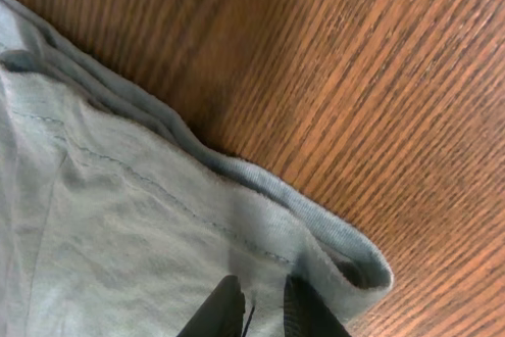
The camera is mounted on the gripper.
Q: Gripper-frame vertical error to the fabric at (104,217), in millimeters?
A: up by 8
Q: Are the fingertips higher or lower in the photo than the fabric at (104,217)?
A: lower
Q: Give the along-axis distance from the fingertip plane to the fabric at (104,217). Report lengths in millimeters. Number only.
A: 27
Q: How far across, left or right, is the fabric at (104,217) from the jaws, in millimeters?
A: left by 56
